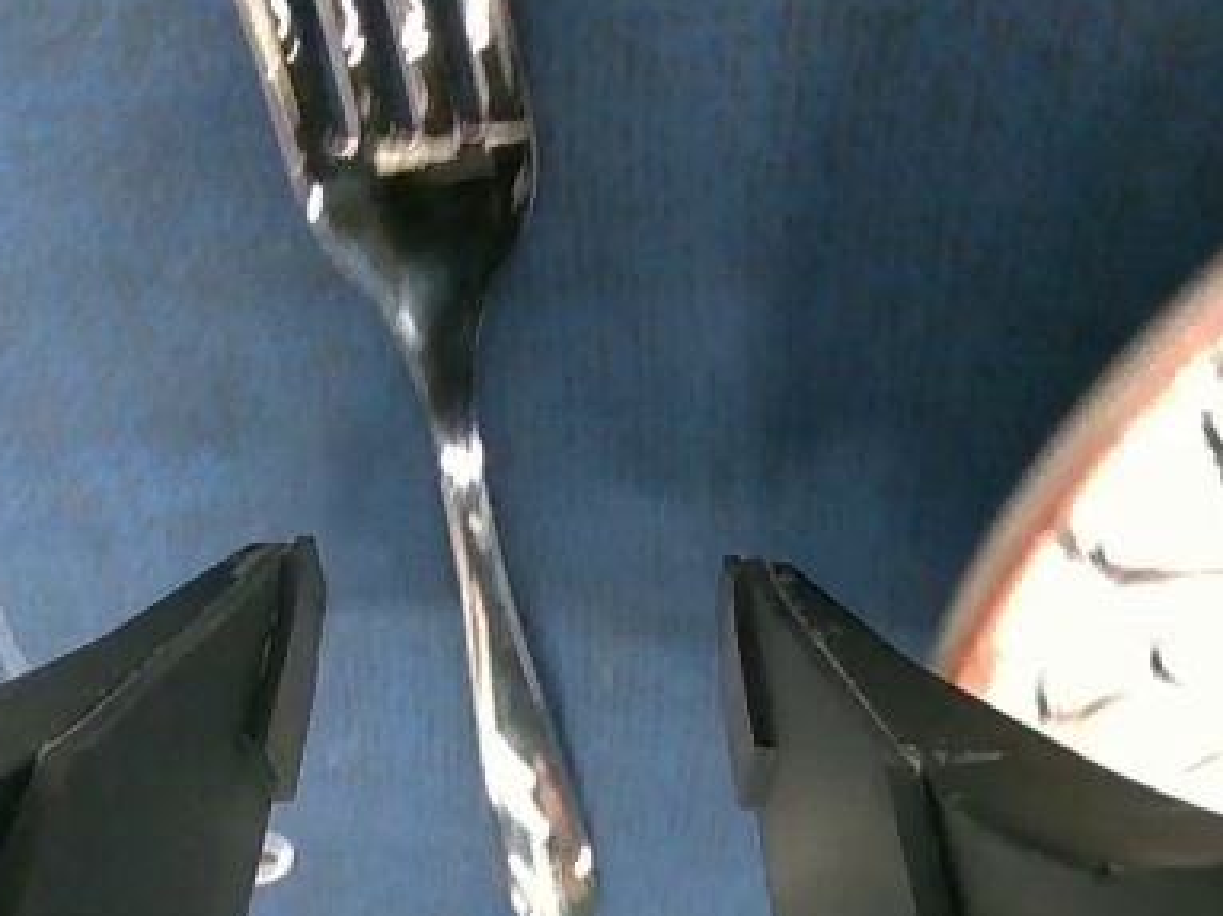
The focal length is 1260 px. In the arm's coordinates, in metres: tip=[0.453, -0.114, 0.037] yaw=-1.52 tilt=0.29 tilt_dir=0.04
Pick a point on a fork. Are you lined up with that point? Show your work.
Fork: pixel (416, 186)
Spot straight below the gripper: (516, 495)
Error right in the picture ~ -0.011 m
Error up in the picture ~ 0.044 m
Picture right, in the arm's axes = (cos(yaw), sin(yaw)) = (cos(-1.52), sin(-1.52)) = (0.051, -0.999)
Picture up, in the arm's axes = (-sin(yaw), cos(yaw)) = (0.999, 0.051)
Move = error right * picture right + error up * picture up = -0.011 * (0.051, -0.999) + 0.044 * (0.999, 0.051) = (0.043, 0.013) m
Target = tip + move = (0.453, -0.114) + (0.043, 0.013) = (0.496, -0.101) m
Length of the move = sqrt(0.043**2 + 0.013**2) = 0.045 m
Lined up (within 0.02 m)? 0.045 >= 0.02, so no
